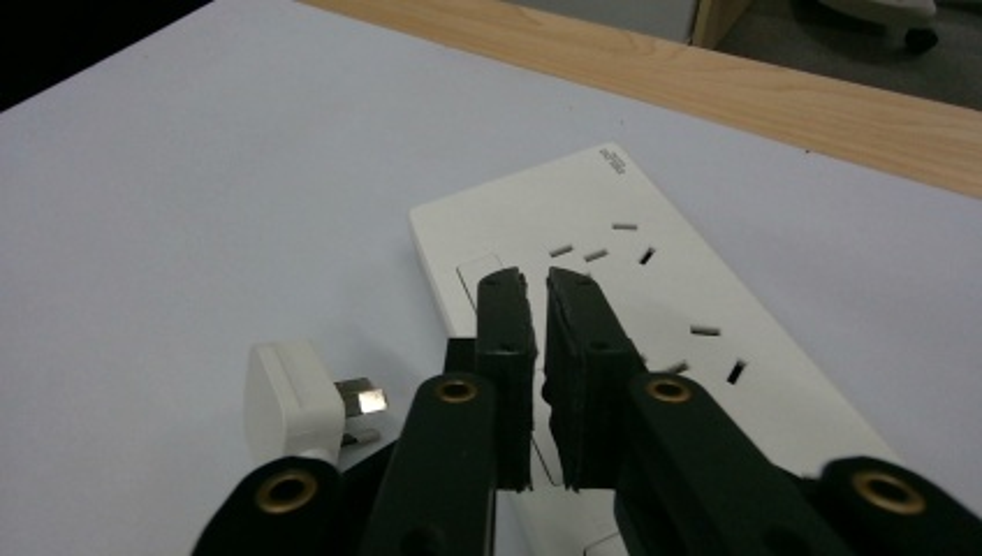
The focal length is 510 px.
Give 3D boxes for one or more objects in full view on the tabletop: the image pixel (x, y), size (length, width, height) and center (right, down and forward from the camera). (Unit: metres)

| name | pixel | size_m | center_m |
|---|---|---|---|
| white power plug | [292, 404] | [0.039, 0.031, 0.038] | [-0.051, 0.039, 0.143] |

